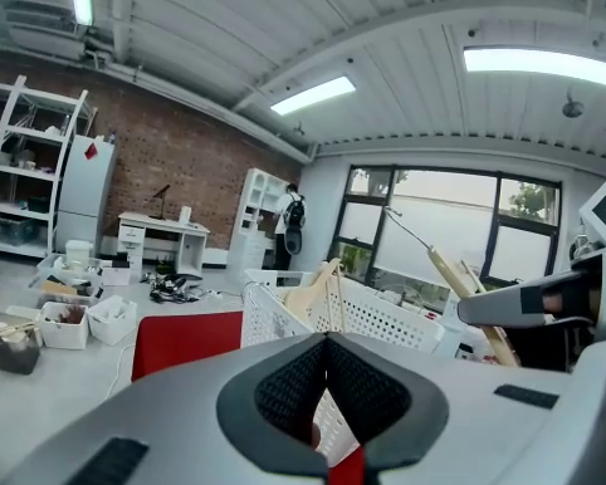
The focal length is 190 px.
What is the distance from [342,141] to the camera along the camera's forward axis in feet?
11.214

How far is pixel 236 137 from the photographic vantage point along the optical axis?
3221 millimetres

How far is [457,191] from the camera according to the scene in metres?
2.307

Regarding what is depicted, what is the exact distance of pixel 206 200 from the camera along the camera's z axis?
3.172 meters

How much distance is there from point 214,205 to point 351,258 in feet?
8.997

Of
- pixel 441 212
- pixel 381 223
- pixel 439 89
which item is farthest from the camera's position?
pixel 381 223

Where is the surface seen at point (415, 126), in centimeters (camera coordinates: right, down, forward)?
(162.1, -173.9, 222.6)

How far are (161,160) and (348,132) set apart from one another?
3177mm

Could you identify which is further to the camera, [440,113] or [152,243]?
[152,243]

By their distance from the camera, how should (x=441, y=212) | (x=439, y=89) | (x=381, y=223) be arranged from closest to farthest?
(x=439, y=89) → (x=441, y=212) → (x=381, y=223)

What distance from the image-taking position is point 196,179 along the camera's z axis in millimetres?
2976

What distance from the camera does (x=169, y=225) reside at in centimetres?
238.0

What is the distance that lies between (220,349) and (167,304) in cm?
200.0

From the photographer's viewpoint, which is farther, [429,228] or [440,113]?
[429,228]

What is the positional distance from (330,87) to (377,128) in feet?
4.507

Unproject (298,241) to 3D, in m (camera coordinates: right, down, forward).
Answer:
(-0.080, -0.010, 3.338)

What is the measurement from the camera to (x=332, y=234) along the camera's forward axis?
149.86 inches

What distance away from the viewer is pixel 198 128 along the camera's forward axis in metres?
2.752

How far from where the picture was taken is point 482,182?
2026 millimetres

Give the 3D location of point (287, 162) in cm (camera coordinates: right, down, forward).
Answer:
(-37.4, -178.2, 404.6)

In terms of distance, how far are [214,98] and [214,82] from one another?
0.505 meters

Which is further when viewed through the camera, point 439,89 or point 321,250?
point 321,250

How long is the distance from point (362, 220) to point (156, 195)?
3.561m
